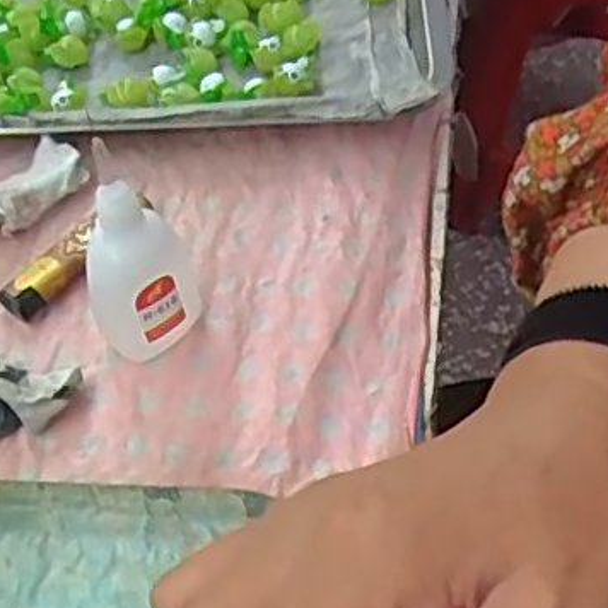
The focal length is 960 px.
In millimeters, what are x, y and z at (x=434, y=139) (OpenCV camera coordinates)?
(65, -82, 482)

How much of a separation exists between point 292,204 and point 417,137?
7.7cm

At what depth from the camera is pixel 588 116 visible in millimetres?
330

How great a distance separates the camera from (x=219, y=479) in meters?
0.367

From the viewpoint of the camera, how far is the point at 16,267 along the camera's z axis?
0.431m

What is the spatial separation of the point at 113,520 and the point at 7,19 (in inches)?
12.13

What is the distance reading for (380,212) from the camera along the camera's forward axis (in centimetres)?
44.6

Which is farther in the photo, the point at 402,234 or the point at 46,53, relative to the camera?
the point at 46,53

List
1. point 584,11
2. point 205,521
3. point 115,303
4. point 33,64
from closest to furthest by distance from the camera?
1. point 205,521
2. point 115,303
3. point 33,64
4. point 584,11

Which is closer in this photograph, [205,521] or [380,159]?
[205,521]

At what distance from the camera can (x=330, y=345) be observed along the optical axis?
402 mm

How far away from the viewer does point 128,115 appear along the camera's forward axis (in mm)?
460

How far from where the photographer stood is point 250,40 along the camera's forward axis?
50.6 cm

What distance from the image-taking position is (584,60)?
1.570 metres

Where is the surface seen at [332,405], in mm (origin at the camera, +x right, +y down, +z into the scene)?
(11, 41, 387)

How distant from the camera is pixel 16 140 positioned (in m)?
0.465

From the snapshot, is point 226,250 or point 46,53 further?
point 46,53

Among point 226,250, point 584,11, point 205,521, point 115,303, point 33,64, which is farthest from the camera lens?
point 584,11

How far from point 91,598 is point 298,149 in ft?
0.778

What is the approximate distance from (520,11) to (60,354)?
3.122ft

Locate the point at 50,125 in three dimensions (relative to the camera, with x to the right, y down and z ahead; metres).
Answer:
(-0.123, -0.087, 0.460)

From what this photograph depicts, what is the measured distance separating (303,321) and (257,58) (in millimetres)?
159

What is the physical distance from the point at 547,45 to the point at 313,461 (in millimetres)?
1247
